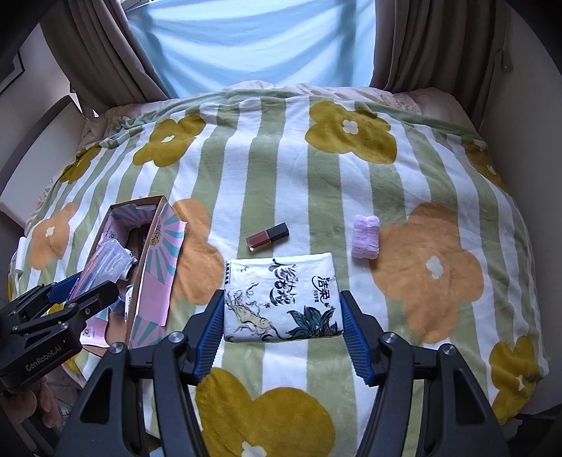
**Is it false that the cardboard box located at (155, 281) sits right of the photo's centre?**
yes

**Starting from the middle of the photo, should the arm slide right or left to avoid the rolled purple cloth located at (366, 236)?**
left

